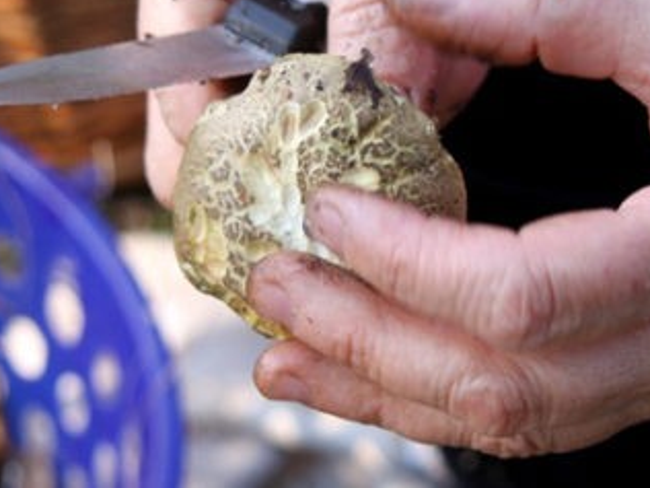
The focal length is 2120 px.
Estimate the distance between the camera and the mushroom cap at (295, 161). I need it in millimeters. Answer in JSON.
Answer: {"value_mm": 472}
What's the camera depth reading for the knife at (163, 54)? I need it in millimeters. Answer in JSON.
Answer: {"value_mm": 505}
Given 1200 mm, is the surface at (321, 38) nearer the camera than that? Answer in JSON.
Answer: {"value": true}
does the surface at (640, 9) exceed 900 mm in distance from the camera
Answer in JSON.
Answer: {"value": false}
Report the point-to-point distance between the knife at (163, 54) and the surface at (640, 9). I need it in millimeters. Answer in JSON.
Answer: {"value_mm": 120}
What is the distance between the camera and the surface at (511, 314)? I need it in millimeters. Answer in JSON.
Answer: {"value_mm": 433}
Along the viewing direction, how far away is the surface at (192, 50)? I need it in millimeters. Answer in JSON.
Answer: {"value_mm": 508}
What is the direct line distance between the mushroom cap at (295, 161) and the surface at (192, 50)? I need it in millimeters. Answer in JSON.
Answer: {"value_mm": 52}
